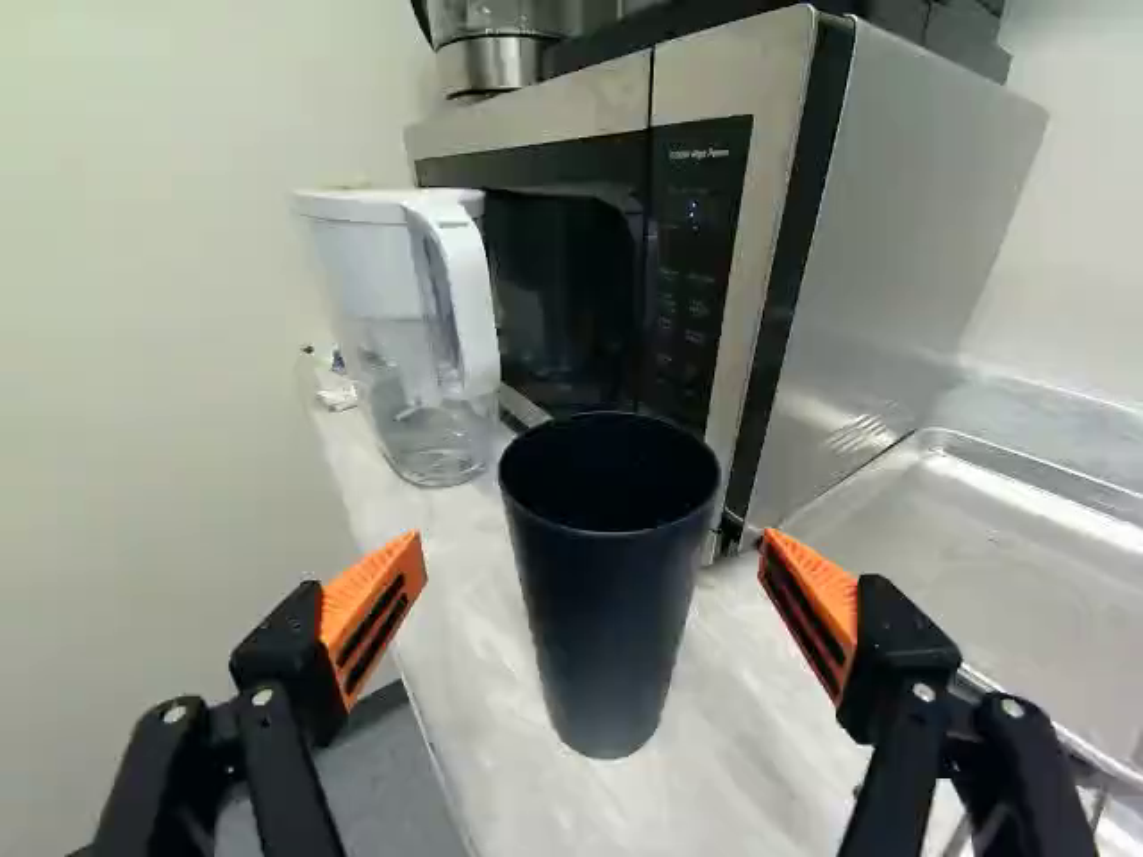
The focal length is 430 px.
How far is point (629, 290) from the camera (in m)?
0.274
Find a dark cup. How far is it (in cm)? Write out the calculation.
Location: (608, 616)
Edge pixels: (525, 601), (698, 565)
Span in the image = √((698 - 525)² + (601 - 565)²) = 177 px
Real span ≈ 7.1 cm
Depth = focal length × real span / span in the image = 430 × 7.1 / 177 = 17.2 cm
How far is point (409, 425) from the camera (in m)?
0.397
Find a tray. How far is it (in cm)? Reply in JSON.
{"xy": [1001, 518], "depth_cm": 37.8}
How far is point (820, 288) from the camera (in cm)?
21.9
